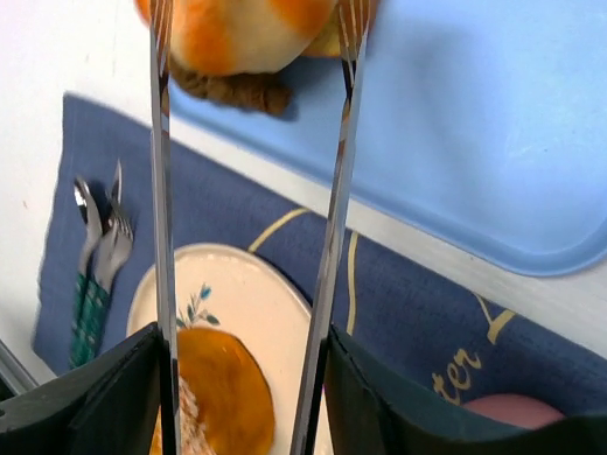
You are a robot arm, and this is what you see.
Which way the blue tray at pixel column 499, row 130 moves to reach the round glazed bun at pixel column 225, row 397, left or right in the image: left.
Toward the round glazed bun at pixel column 225, row 397, the blue tray at pixel column 499, row 130 must move in the image in this vertical direction: down.
